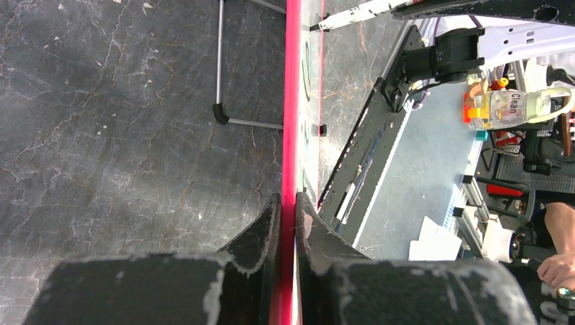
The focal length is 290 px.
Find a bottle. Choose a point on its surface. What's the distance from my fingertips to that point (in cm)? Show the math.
Where the fingertips would meet: at (288, 200), depth ≈ 14.9 cm
Bottle: at (512, 108), depth ≈ 84.3 cm
Ahead = object depth − fingertip depth = 84.3 − 14.9 = 69.4 cm
Right of the fingertips ≈ 64.2 cm
Down from the fingertips ≈ -17.9 cm
Total distance = √(ahead² + right² + down²) = √(69.4² + 64.2² + (-17.9)²) = 96.2 cm
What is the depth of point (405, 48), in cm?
59.5
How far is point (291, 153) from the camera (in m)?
0.123
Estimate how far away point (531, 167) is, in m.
3.394
